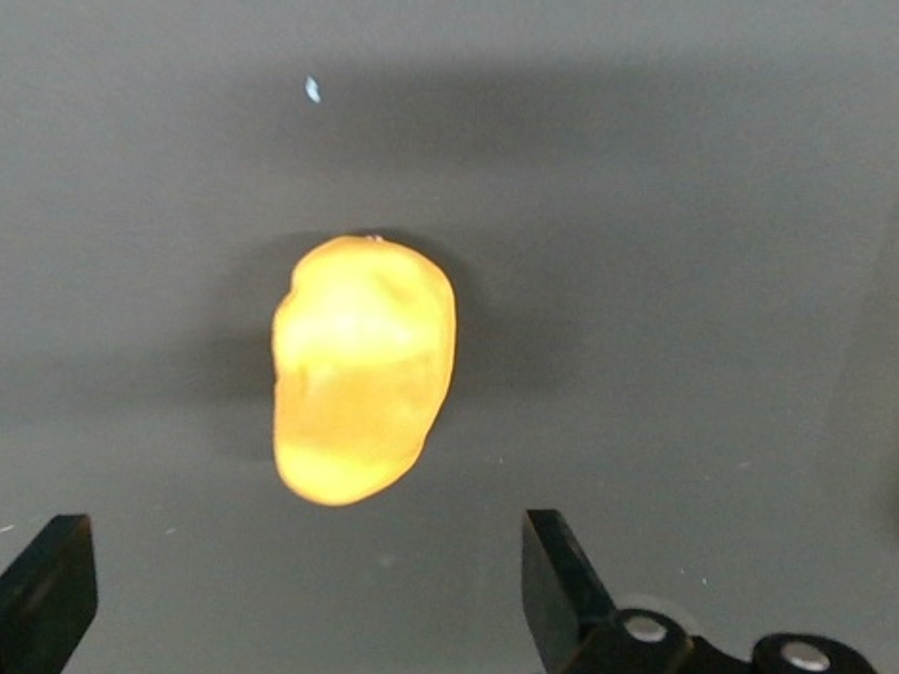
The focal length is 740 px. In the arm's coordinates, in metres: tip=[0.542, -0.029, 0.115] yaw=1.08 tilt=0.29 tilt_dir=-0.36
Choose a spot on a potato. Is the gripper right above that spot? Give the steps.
Potato: pixel (363, 369)
Spot straight below the gripper: (314, 408)
Error right in the image: about 0.016 m
Error up in the image: about 0.013 m
Image right, in the arm's axes = (cos(yaw), sin(yaw)) = (cos(1.08), sin(1.08)) = (0.471, 0.882)
Image up, in the arm's axes = (-sin(yaw), cos(yaw)) = (-0.882, 0.471)
Move = error right * image right + error up * image up = 0.016 * (0.471, 0.882) + 0.013 * (-0.882, 0.471) = (-0.004, 0.020) m
Goal = tip + move = (0.542, -0.029) + (-0.004, 0.020) = (0.538, -0.009) m
Length of the move = sqrt((-0.004)^2 + 0.020^2) = 0.02040 m
Lined up (within 0.02 m)? 0.02040 >= 0.02, so no
